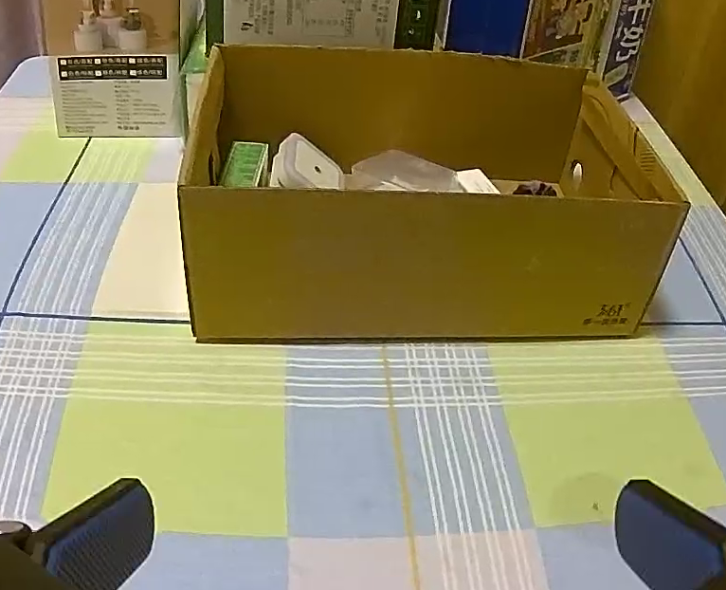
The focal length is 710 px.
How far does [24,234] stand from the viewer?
0.556 m

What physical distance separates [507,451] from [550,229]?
0.477 feet

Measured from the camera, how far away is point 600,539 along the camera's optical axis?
0.395 m

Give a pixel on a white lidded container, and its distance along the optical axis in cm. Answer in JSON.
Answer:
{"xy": [307, 165], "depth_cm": 57.9}

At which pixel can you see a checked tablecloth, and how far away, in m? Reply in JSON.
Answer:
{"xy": [309, 452], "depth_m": 0.429}

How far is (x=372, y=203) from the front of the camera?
418 millimetres

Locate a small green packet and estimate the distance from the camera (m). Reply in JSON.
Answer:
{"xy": [243, 165], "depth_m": 0.556}

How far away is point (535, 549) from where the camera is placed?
388 millimetres

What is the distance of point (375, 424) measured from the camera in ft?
1.480

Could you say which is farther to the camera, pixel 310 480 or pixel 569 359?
pixel 569 359

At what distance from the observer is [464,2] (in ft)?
2.095

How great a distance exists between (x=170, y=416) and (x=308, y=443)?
0.299 ft

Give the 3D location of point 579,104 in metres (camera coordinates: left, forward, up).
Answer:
(-0.197, 0.615, 0.176)

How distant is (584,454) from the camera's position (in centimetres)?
44.5

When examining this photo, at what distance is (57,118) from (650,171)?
1.810 feet

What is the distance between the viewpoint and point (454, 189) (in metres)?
0.596

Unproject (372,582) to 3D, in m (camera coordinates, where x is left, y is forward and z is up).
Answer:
(-0.005, 0.366, -0.157)

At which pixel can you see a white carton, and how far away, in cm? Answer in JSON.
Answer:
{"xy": [117, 33], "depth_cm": 60.1}

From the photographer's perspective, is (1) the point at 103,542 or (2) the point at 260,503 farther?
(2) the point at 260,503

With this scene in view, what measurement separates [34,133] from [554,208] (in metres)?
0.535

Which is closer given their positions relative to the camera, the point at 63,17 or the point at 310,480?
the point at 310,480
